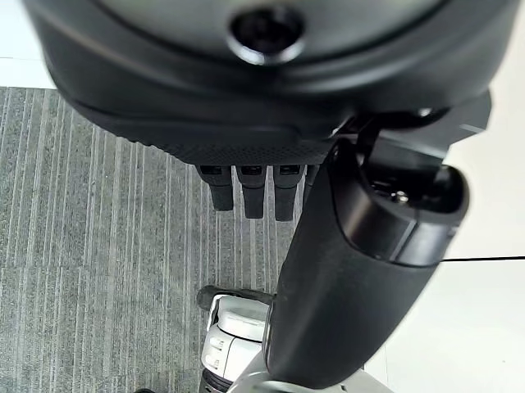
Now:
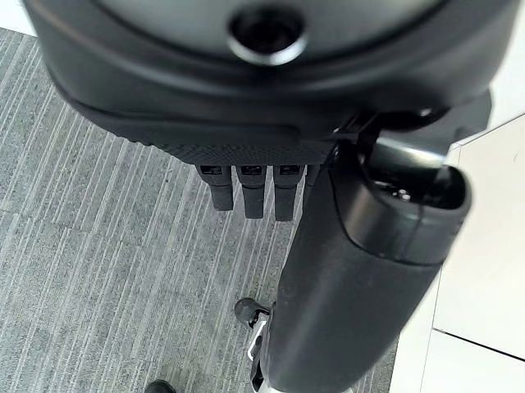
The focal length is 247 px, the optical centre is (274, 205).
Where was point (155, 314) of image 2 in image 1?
[117, 328]
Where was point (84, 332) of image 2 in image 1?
[48, 366]
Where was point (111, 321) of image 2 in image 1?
[73, 348]
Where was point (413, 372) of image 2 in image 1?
hidden
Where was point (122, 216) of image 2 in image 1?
[55, 241]
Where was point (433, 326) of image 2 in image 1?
hidden
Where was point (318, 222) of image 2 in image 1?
on the gripper
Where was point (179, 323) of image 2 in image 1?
[144, 330]
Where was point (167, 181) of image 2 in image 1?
[93, 194]
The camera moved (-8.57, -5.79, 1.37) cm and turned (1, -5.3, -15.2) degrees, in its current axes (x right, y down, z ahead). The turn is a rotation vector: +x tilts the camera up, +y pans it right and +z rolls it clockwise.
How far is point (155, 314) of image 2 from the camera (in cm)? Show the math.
Match in image 1: (117, 328)
Lens distortion: small
With the camera's turn undone = (117, 328) rotated by (-1, 5.3, 15.2) degrees = (121, 286)
Parallax in x = 121 − 155 = -34 px
Pixels from centre = 121 − 274 = -153 px
Depth = (focal length × move right − pixels from centre × move ahead) / parallax = (247 × (-8.57) − (-153) × 1.37) / (-34) = (-2116.79 − (-209.61)) / (-34) = -1907.18 / (-34) = 56.1 cm
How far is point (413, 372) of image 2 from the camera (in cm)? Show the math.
Match in image 1: hidden, so can't triangulate
Depth by eye ≈ 52.8 cm
